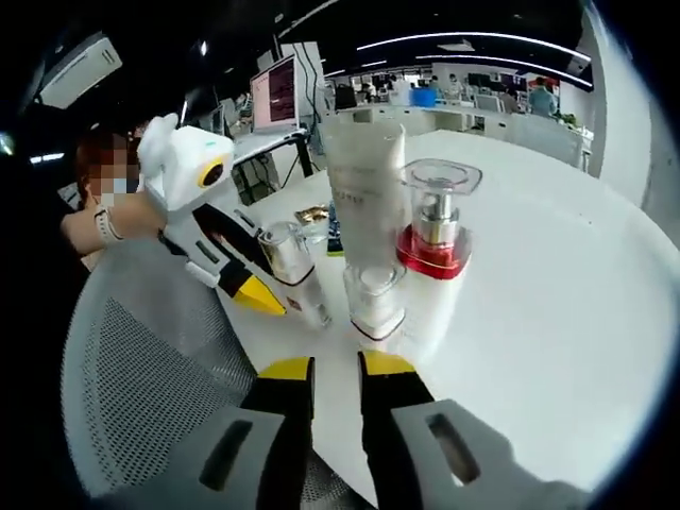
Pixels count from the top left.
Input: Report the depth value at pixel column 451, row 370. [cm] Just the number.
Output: 16.3
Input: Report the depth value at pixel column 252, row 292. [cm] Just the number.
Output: 17.9
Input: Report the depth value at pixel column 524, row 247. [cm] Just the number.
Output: 24.9
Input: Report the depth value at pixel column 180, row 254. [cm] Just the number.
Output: 15.8
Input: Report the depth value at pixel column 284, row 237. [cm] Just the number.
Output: 15.2
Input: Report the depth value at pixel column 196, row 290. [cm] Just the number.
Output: 30.6
